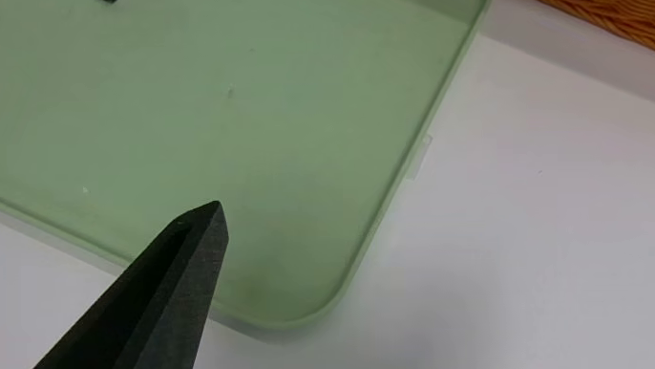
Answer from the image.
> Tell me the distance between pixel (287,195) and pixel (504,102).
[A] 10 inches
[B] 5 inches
[B] 5 inches
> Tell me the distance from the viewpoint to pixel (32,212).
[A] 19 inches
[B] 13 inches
[B] 13 inches
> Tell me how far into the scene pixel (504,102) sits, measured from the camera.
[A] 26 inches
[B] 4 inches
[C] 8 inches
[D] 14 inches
[D] 14 inches
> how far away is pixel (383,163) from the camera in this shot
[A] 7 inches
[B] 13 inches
[B] 13 inches
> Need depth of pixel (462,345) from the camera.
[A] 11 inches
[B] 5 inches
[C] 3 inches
[A] 11 inches
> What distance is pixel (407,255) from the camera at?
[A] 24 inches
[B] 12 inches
[B] 12 inches
